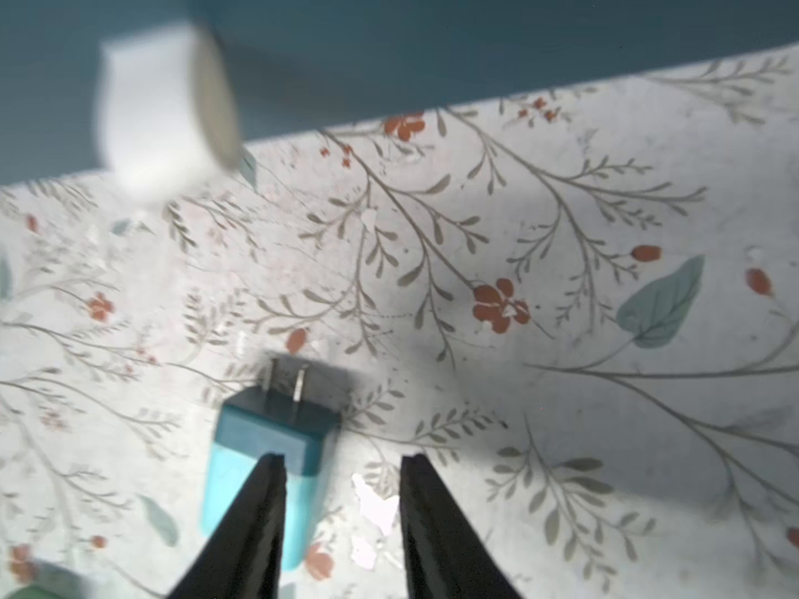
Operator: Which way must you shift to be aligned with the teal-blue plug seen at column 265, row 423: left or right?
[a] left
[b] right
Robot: [a] left
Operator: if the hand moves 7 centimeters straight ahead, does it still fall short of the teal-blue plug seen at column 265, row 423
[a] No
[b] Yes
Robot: [a] No
